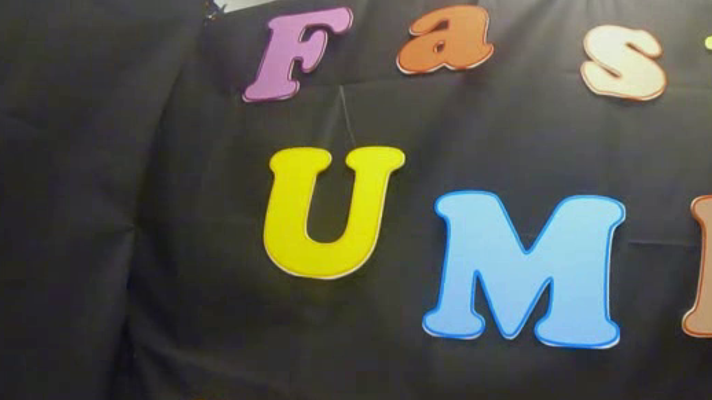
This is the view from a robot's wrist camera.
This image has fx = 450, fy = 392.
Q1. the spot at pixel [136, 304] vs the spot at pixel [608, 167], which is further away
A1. spot at pixel [136, 304]

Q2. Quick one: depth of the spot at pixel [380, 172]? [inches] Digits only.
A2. 32.3

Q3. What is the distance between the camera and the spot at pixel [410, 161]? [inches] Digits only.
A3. 31.8

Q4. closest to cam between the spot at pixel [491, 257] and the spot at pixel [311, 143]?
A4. spot at pixel [491, 257]

